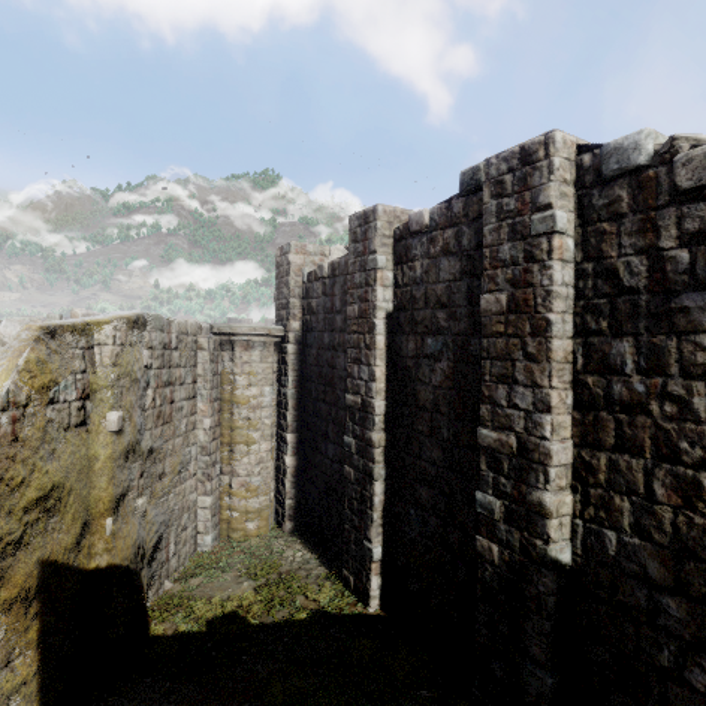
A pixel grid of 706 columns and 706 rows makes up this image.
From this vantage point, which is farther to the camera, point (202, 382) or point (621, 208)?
point (202, 382)

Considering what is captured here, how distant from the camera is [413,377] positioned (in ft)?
30.6

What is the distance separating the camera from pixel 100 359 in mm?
8140

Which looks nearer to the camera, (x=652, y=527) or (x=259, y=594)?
(x=652, y=527)

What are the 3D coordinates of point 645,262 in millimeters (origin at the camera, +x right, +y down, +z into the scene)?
(3382, -1043, 5457)

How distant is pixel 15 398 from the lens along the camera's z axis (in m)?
6.29

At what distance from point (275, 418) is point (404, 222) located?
24.5 ft

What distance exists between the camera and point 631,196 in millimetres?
5612

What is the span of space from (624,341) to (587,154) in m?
2.48

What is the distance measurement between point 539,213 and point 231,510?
11543 millimetres

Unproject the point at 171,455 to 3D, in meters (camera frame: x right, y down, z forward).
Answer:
(-4.30, 2.44, 11.43)

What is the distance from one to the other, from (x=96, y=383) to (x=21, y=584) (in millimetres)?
3021

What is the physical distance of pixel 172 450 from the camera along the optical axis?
11.5 meters

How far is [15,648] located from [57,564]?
1087 mm

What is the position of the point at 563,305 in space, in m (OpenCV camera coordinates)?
(2.73, -0.61, 6.15)

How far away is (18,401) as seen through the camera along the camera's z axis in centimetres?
631

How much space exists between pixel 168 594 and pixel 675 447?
1072 centimetres

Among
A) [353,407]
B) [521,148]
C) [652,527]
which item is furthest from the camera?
[353,407]

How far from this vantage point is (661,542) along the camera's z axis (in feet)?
17.1

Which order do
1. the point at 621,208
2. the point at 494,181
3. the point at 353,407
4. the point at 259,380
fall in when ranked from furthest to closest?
the point at 259,380 → the point at 353,407 → the point at 494,181 → the point at 621,208

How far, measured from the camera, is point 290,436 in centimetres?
1414

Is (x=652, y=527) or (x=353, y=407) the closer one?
(x=652, y=527)

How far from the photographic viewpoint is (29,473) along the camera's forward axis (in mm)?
6527
